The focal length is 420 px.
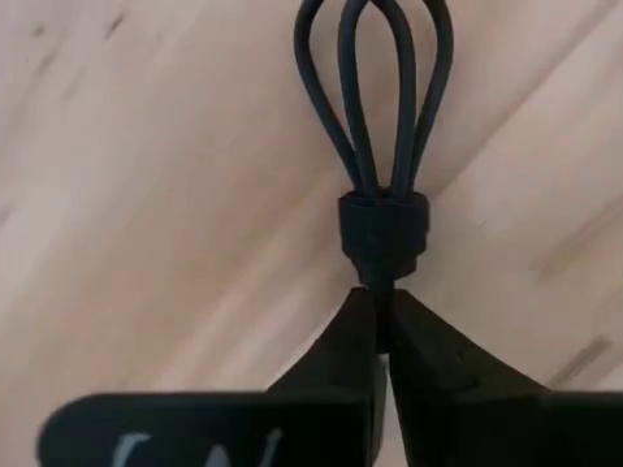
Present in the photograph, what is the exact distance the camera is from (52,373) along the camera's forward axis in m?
0.13

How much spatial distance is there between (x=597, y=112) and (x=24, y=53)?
0.14m

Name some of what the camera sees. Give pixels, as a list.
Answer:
- black bundled USB cable (373,91)
- band (380,234)

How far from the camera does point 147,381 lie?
125 mm

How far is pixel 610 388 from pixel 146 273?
130 millimetres

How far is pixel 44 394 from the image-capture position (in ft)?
0.43

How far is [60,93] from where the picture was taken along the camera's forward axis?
107mm

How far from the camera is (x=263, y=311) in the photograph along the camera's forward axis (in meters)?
0.12

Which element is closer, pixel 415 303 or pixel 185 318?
pixel 415 303

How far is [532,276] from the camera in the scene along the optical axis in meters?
0.10

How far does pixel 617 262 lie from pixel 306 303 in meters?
0.08

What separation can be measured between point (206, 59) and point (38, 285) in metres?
0.08

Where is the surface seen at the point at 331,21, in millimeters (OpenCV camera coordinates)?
(5, -48, 95)

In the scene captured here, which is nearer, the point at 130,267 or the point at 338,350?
the point at 338,350

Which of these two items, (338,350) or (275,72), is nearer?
(338,350)

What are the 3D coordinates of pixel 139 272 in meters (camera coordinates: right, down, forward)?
(-0.046, 0.011, 0.116)

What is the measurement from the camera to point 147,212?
112mm

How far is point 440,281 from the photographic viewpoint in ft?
0.35
